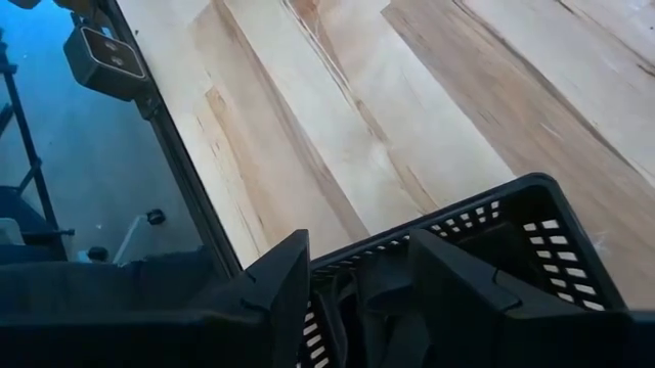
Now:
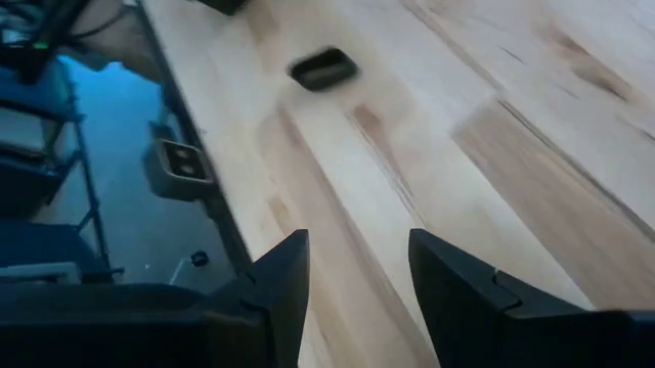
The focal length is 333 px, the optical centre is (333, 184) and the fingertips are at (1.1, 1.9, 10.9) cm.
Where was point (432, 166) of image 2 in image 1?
[365, 46]
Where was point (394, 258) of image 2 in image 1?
[328, 142]
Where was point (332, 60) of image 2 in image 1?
out of view
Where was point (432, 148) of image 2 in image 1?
[366, 30]
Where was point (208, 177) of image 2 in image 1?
[142, 73]
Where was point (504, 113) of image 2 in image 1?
out of view
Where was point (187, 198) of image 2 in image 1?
[122, 97]
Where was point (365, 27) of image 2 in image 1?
out of view
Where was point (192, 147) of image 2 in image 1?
[123, 43]
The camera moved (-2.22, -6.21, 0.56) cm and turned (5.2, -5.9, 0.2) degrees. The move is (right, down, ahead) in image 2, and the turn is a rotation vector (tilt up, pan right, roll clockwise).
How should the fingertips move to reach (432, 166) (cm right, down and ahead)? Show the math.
Match in image 1: (365, 46)
Lens distortion: small
Without the rotation = (365, 46) rotated by (-5.2, 5.9, -0.2) degrees = (398, 78)
Parallax in y = 78 - 166 = -88 px
Pixels from centre = 78 - 184 = -106 px
Depth = (focal length * move down - pixels from centre * move ahead) / parallax = (333 * (-6.21) - (-106) * 0.56) / (-88) = (-2067.93 - (-59.36)) / (-88) = -2008.57 / (-88) = 22.8 cm
Right of the camera = (x - centre x) * depth / focal length = (432 - 333) * 22.8 / 333 = 6.8 cm
Down from the camera = (y - centre y) * depth / focal length = (166 - 184) * 22.8 / 333 = -1.2 cm
Offset = (right, down, depth) - fingertips = (6.8, -1.2, 22.8) - (1.1, 1.9, 10.9) = (5.7, -3.1, 11.9) cm
Between the fingers? no
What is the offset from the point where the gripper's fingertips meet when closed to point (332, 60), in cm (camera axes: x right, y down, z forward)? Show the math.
Match in image 1: out of view, so can't triangulate
Depth by eye ~ 26.6 cm
Right of the camera = (x - centre x) * depth / focal length = (332 - 333) * 26.6 / 333 = -0.1 cm
Down from the camera = (y - centre y) * depth / focal length = (60 - 184) * 26.6 / 333 = -9.9 cm
Offset = (right, down, depth) - fingertips = (-0.1, -9.9, 26.6) - (1.1, 1.9, 10.9) = (-1.2, -11.8, 15.7) cm
Between the fingers? no
